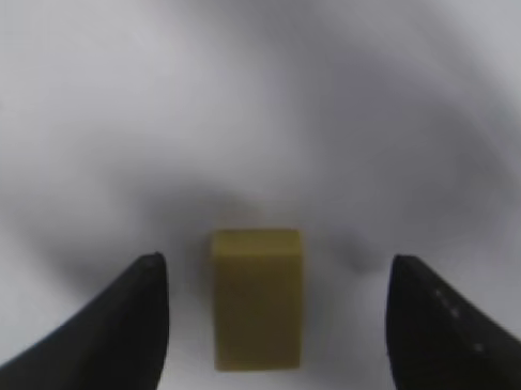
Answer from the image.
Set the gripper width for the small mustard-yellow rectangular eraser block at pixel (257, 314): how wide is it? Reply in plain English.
The estimated width of the small mustard-yellow rectangular eraser block at pixel (257, 314) is 2.1 cm.

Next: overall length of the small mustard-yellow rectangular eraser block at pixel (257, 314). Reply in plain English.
The longest side of the small mustard-yellow rectangular eraser block at pixel (257, 314) is approximately 3.5 cm.

